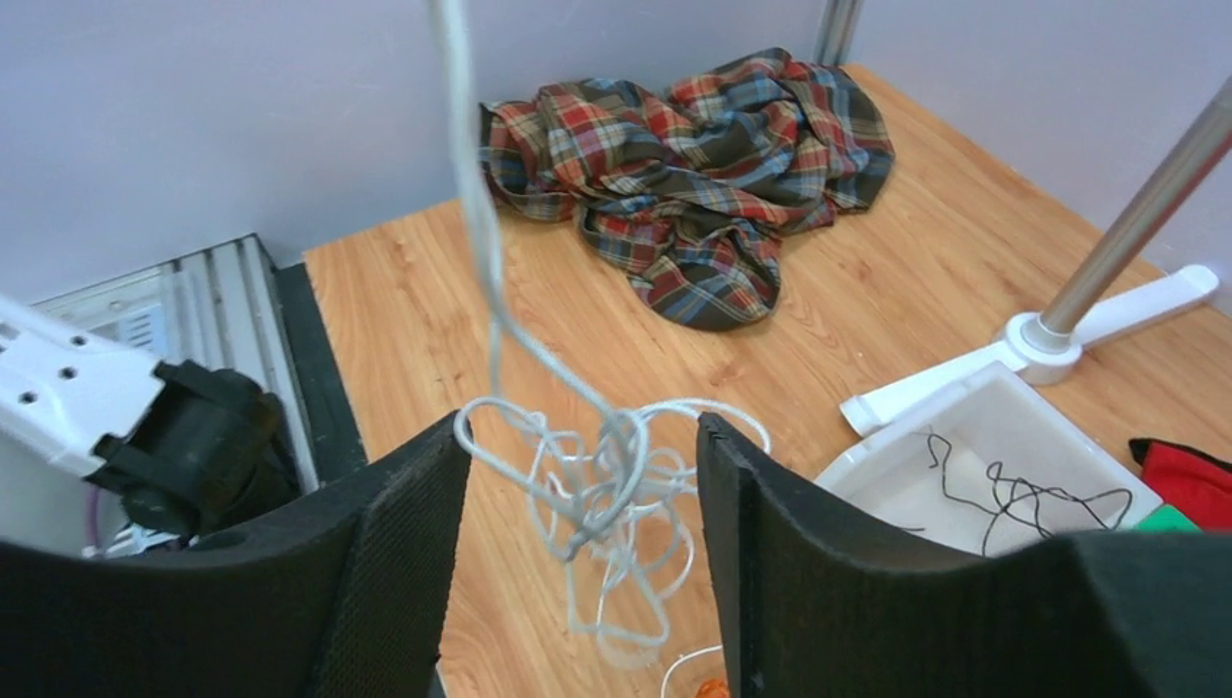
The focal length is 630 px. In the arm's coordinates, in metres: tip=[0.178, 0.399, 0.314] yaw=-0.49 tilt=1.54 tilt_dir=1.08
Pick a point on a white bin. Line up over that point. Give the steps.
White bin: pixel (990, 415)
Where the gripper would land: (605, 680)
Offset right in the picture ≈ 0.271 m
Offset up in the picture ≈ 0.158 m
Picture right, in the arm's axes = (cos(yaw), sin(yaw)) = (cos(-0.49), sin(-0.49)) = (0.882, -0.471)
Picture up, in the arm's axes = (-sin(yaw), cos(yaw)) = (0.471, 0.882)
Move = offset right · picture right + offset up · picture up = 0.271 · (0.882, -0.471) + 0.158 · (0.471, 0.882) = (0.313, 0.012) m
New position = tip + move = (0.178, 0.399) + (0.313, 0.012) = (0.491, 0.411) m
Distance to move = √(0.313² + 0.012²) = 0.313 m
Lined up to begin with (within 0.02 m)? 0.313 ≥ 0.02, so no
